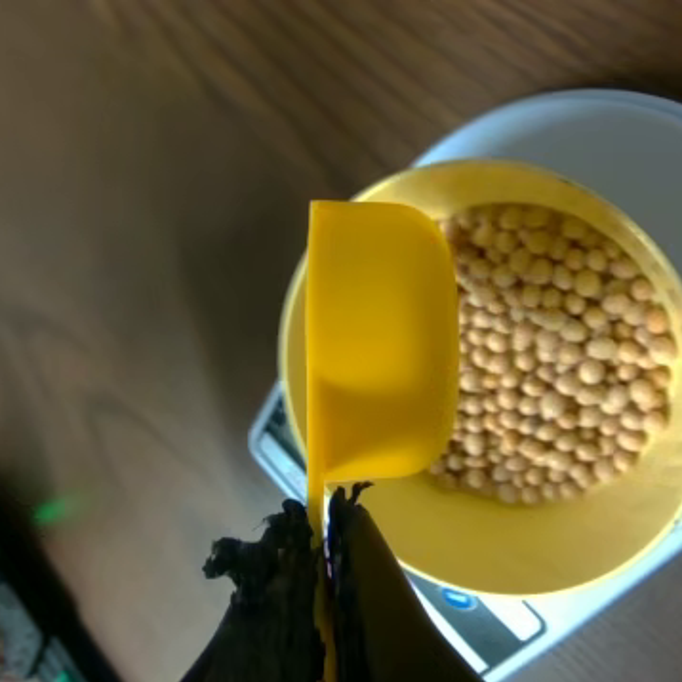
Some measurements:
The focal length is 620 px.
[INFO] distance camera to the bowl: 0.185 metres
[INFO] the yellow spoon z-depth: 0.119 metres
